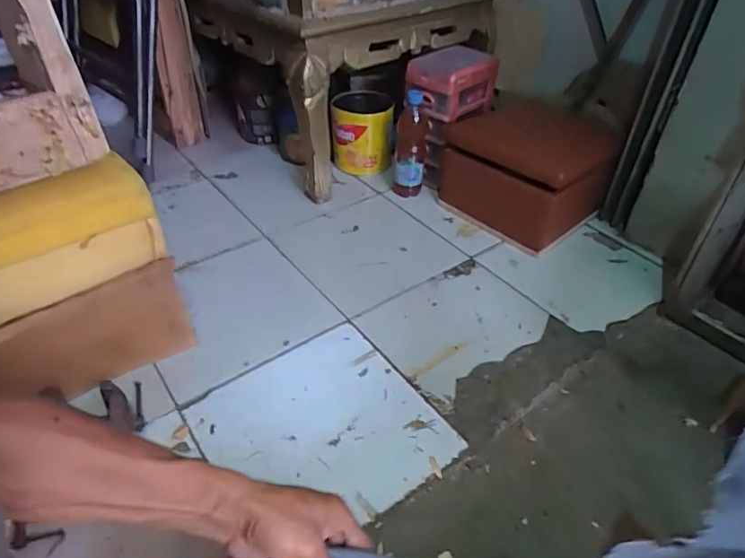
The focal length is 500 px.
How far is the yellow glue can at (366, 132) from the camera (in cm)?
123.5
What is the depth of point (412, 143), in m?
1.081
